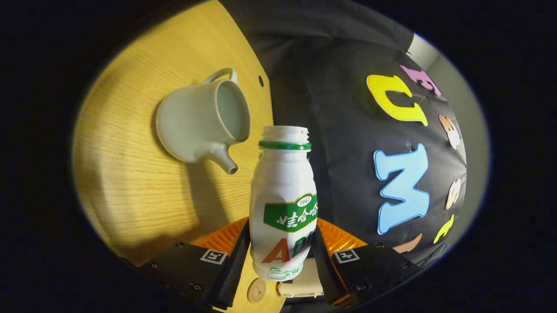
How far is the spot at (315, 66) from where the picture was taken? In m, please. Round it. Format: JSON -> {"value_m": 0.45}
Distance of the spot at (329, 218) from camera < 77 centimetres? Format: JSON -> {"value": true}
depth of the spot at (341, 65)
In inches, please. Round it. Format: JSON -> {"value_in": 17}
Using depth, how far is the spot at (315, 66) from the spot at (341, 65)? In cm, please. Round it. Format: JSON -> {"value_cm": 13}
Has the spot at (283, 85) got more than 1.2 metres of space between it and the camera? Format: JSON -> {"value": false}
